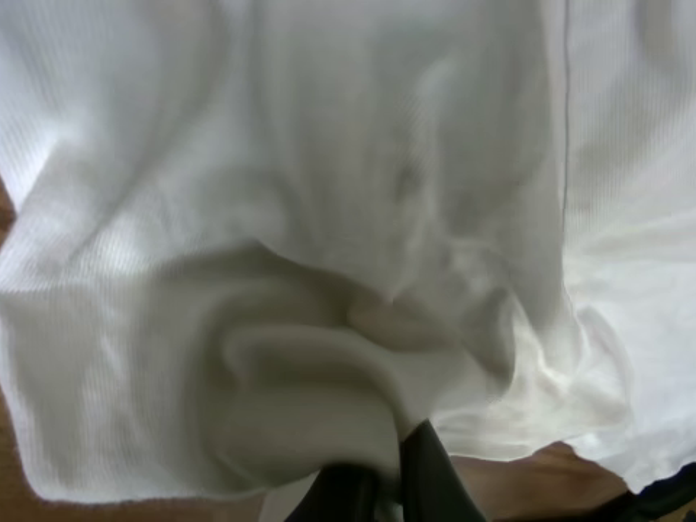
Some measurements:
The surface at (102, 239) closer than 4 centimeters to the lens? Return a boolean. False
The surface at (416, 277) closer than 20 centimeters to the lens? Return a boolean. True
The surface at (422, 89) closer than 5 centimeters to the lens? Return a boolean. False
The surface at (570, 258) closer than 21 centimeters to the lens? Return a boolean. True
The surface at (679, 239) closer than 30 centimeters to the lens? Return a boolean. True
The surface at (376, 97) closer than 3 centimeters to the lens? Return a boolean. False
